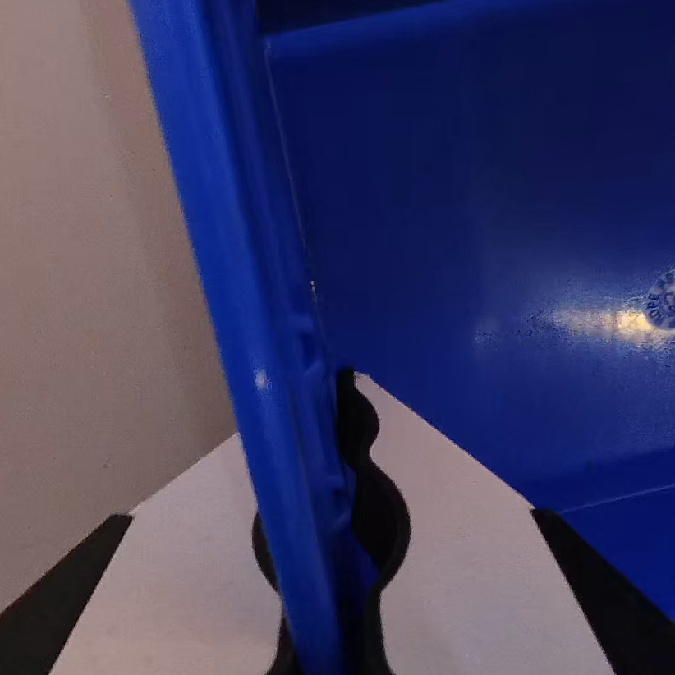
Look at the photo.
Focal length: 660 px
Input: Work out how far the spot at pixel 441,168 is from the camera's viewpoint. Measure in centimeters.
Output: The camera is separated from the spot at pixel 441,168 by 16.0 centimeters.
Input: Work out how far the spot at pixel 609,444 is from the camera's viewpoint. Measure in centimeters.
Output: The camera is separated from the spot at pixel 609,444 by 18.0 centimeters.
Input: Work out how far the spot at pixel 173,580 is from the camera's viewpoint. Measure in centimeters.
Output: The camera is separated from the spot at pixel 173,580 by 7.9 centimeters.
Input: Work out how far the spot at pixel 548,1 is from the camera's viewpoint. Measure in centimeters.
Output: The camera is separated from the spot at pixel 548,1 by 15.6 centimeters.
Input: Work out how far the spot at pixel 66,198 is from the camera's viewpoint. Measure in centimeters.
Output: The camera is separated from the spot at pixel 66,198 by 17.4 centimeters.
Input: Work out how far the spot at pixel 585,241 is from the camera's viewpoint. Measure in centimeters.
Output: The camera is separated from the spot at pixel 585,241 by 16.8 centimeters.
